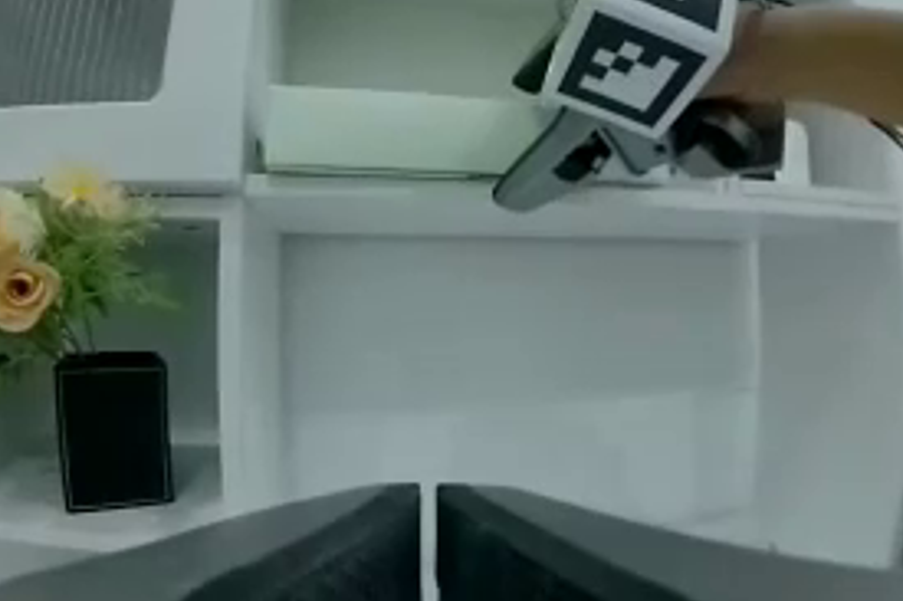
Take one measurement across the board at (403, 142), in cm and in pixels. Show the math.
Physical size ~ 6.0 cm
Edge pixels: (402, 175), (405, 92)
Size in the image = sqrt((405 - 402)**2 + (175 - 92)**2) = 83 px
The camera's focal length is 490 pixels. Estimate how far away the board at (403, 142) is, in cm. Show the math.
Distance = focal length * physical size / size in the image = 490 * 6.0 / 83 = 35.4 cm
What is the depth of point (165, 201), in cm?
31.7
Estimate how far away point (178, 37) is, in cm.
31.8
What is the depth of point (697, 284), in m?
0.66
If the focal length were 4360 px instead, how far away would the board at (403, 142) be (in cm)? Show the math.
Distance = focal length * physical size / size in the image = 4360 * 6.0 / 83 = 315.2 cm
